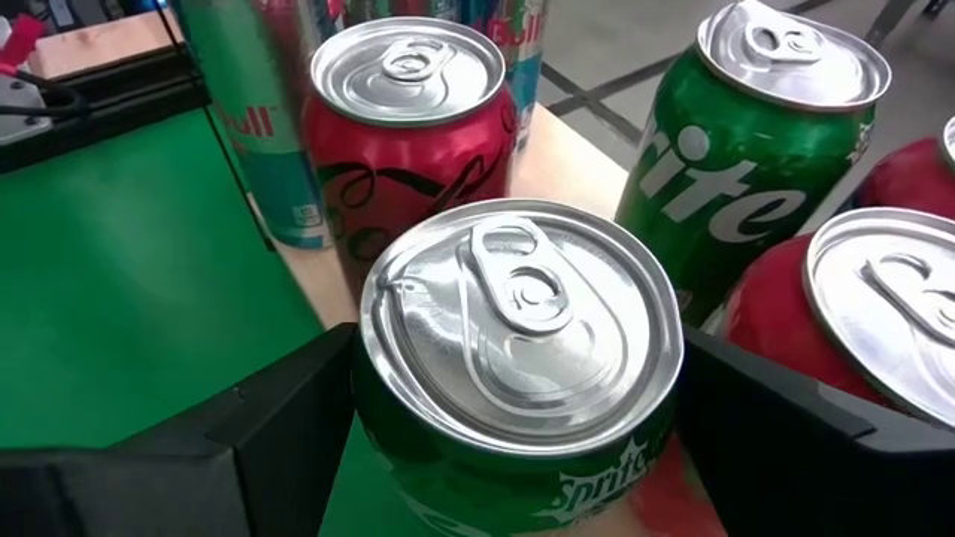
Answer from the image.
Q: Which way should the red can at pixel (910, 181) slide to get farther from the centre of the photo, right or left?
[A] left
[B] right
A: B
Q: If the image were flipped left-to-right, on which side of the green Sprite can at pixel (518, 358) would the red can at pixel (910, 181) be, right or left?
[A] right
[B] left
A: B
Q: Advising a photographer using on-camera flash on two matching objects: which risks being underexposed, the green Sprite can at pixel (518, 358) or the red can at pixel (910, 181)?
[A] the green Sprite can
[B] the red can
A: B
